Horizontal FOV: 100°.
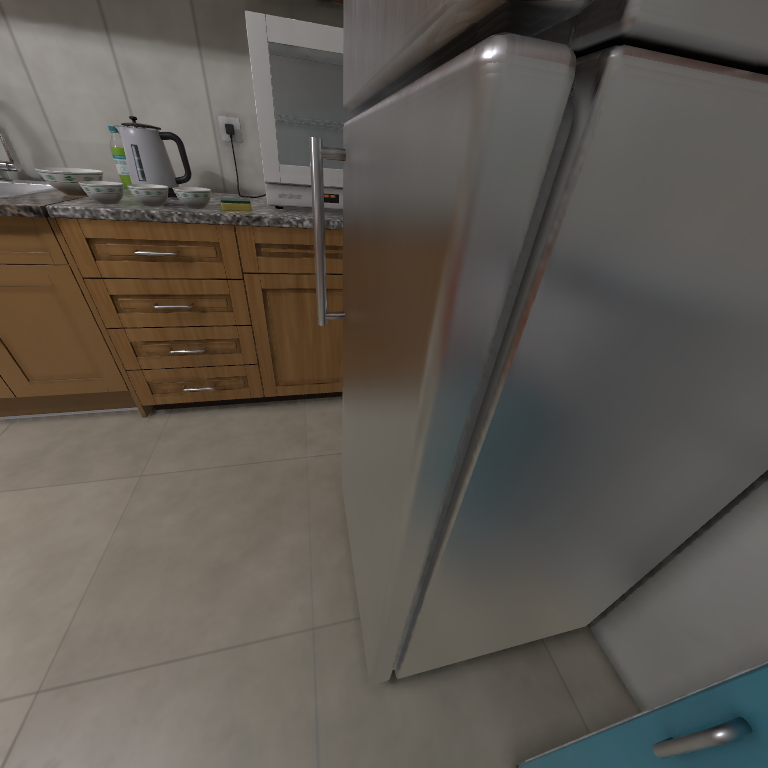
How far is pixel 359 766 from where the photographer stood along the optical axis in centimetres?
65.7

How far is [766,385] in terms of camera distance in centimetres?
34.9

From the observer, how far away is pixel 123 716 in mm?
688

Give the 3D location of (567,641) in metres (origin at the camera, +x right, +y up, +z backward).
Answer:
(0.496, -0.696, -0.861)

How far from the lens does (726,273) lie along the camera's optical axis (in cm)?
24.2

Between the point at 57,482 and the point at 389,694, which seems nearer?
the point at 389,694

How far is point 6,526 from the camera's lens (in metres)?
0.995

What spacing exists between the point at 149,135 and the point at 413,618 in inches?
66.05

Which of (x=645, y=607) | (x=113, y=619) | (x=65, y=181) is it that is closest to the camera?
(x=645, y=607)

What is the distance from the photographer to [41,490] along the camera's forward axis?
1102 mm

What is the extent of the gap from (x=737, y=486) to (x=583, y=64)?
0.658m

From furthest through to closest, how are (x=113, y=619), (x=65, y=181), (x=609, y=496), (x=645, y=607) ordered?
(x=65, y=181), (x=113, y=619), (x=645, y=607), (x=609, y=496)

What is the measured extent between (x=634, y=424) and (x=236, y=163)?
5.836ft

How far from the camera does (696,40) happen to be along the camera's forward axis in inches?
6.05

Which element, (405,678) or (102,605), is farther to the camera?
(102,605)

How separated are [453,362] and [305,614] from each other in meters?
0.939

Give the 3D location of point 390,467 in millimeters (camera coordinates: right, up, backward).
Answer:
(8, -98, -375)

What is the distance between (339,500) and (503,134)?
1.163 m

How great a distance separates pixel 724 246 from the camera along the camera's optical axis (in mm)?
227

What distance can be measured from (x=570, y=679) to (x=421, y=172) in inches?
45.05

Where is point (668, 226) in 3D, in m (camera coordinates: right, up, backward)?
(0.186, 0.103, -0.208)

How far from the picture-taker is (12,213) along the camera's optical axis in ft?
2.991

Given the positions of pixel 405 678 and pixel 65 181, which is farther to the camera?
pixel 65 181
